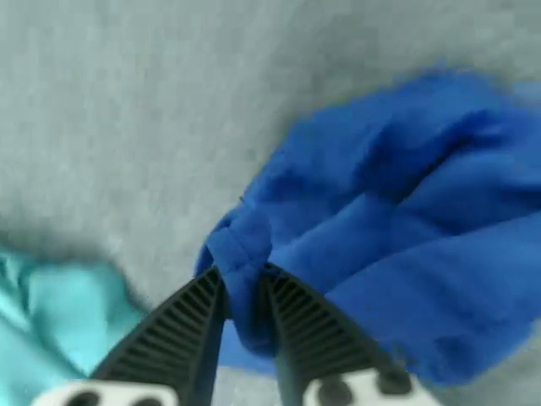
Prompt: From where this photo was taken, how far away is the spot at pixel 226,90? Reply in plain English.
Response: The estimated depth of the spot at pixel 226,90 from the camera is 25.9 centimeters.

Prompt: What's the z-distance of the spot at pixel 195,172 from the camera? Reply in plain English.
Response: Along the camera's viewing axis, the spot at pixel 195,172 is 26.3 centimeters out.

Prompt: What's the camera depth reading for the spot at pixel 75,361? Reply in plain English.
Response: From the viewpoint of this photo, the spot at pixel 75,361 is 23.5 centimeters away.

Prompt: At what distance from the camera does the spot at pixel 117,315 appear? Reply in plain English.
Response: The spot at pixel 117,315 lies at roughly 25.1 centimeters from the camera.

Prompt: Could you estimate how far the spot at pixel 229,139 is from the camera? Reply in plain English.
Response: In camera coordinates, the spot at pixel 229,139 has a depth of 25.9 centimeters.

